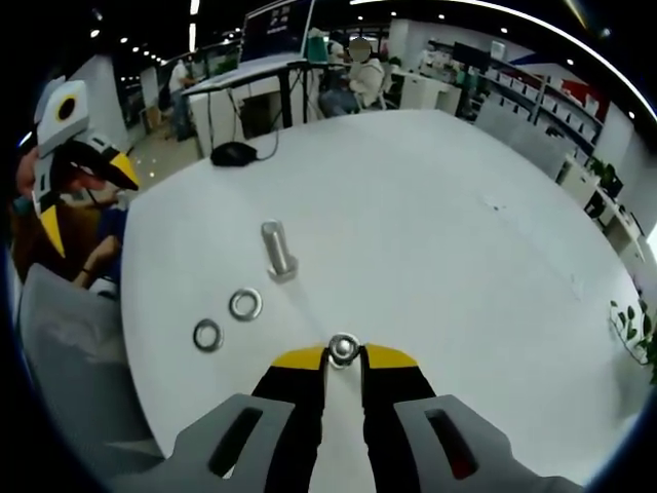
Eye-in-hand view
nearest pick (the spot at pixel (433, 264), the spot at pixel (333, 183))	The spot at pixel (433, 264)
line length the spot at pixel (433, 264) to the spot at pixel (178, 386)	0.312 metres
more distant of the spot at pixel (213, 151) / the spot at pixel (204, 252)	The spot at pixel (213, 151)
the spot at pixel (178, 386) distance from viewpoint	0.140 metres
distance between the spot at pixel (413, 202) and the spot at pixel (213, 151)	0.404 metres
the spot at pixel (469, 88) depth from viewpoint	2.473 metres
the spot at pixel (413, 202) distance from viewpoint	0.310 metres
